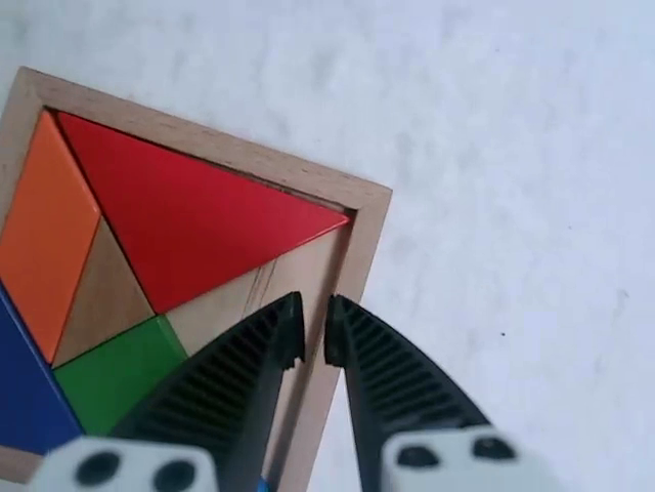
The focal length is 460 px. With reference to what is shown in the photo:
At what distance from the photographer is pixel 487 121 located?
0.558 ft

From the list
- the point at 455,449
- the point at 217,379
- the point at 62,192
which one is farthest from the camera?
the point at 62,192

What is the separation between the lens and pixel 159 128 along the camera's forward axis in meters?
0.15

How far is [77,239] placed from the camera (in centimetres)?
15.2

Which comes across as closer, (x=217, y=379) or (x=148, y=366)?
(x=217, y=379)

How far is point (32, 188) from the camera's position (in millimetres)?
151

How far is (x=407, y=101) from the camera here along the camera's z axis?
167 mm

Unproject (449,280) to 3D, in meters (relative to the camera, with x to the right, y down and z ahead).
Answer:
(0.041, 0.012, 0.168)

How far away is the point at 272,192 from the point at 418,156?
2.14 inches

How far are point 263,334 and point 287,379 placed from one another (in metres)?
0.05

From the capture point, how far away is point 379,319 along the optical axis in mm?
118

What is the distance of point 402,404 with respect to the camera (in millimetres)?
89

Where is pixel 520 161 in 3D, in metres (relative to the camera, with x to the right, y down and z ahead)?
(0.068, -0.031, 0.171)

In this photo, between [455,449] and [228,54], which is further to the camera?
[228,54]

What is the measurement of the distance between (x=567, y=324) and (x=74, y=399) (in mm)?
174

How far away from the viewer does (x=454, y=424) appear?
0.08m

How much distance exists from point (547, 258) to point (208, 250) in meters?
0.12

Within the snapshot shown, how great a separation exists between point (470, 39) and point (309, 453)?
0.16 m

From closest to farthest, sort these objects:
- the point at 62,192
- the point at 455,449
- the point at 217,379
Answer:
1. the point at 455,449
2. the point at 217,379
3. the point at 62,192

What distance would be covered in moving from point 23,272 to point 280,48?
11.4cm

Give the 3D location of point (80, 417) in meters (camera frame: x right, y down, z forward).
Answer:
(-0.084, 0.056, 0.152)

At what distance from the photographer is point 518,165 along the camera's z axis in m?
0.17
